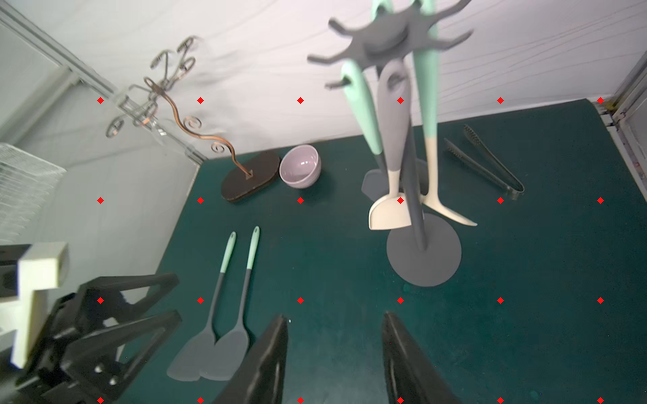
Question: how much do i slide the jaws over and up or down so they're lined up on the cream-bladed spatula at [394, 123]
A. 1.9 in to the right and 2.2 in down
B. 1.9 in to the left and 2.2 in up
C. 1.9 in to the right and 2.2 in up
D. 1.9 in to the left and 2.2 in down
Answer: C

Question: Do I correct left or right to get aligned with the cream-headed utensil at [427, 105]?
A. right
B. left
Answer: A

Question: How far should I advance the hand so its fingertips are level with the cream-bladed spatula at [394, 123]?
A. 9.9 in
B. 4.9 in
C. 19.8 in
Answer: B

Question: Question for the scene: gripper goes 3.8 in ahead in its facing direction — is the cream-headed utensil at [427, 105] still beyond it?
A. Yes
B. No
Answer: A

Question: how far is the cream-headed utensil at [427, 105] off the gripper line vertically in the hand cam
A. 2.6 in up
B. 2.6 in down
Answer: A

